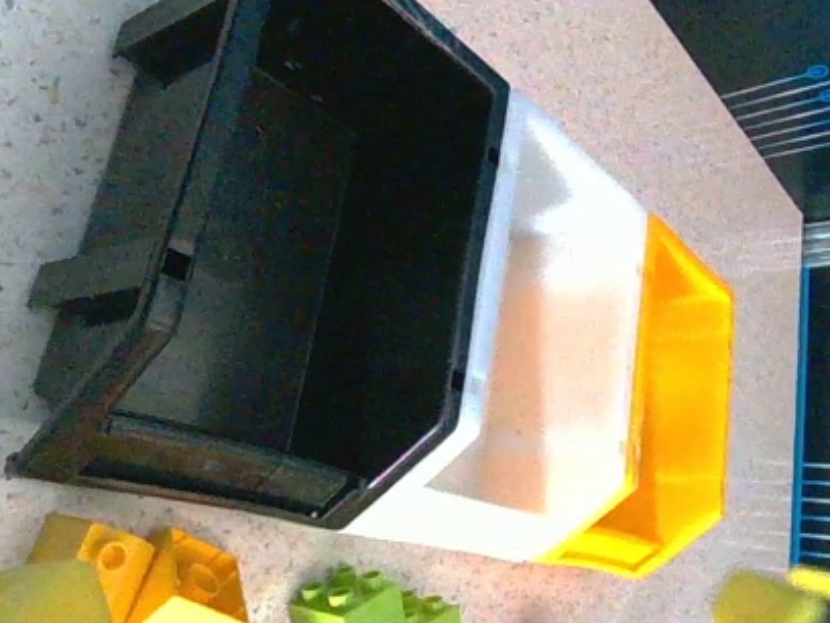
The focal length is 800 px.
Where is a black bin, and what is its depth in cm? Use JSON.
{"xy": [265, 298], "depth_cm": 30.8}
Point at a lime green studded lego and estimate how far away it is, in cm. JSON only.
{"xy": [346, 617], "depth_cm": 29.2}
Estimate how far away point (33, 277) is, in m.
0.245
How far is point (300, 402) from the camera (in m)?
0.316
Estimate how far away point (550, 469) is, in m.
0.377
